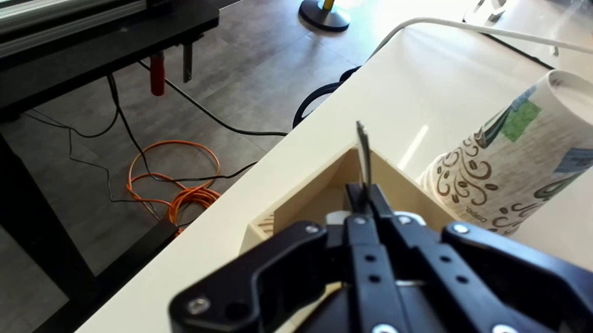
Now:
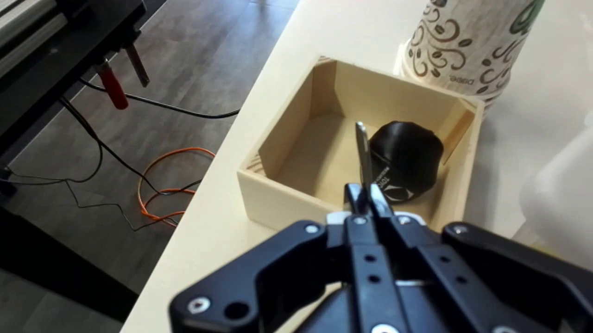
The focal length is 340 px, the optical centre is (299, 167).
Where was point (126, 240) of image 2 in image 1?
[100, 207]
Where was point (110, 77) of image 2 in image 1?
[159, 63]
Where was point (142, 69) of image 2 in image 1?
[190, 67]
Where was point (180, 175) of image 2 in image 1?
[177, 165]
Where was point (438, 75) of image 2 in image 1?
[457, 201]
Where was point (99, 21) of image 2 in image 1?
[174, 19]
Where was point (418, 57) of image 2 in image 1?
[444, 177]
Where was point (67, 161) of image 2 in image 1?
[78, 110]
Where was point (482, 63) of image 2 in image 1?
[500, 209]
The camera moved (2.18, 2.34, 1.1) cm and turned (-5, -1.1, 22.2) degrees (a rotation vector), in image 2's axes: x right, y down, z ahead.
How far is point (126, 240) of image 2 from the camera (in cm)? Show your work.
Same point in image 1: (100, 207)
Lens distortion: small
Without the rotation = (100, 207) rotated by (5, 1.1, -22.2) degrees = (135, 247)
Shift in x = 135 - 126 = 9 px, too small to triangulate
Depth by eye ≈ 112.5 cm
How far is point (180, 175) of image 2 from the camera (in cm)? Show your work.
Same point in image 1: (177, 165)
Lens distortion: small
Without the rotation = (177, 165) rotated by (5, 1.1, -22.2) degrees = (187, 181)
Shift in x = 187 - 180 = 7 px, too small to triangulate
Depth by eye ≈ 127.0 cm
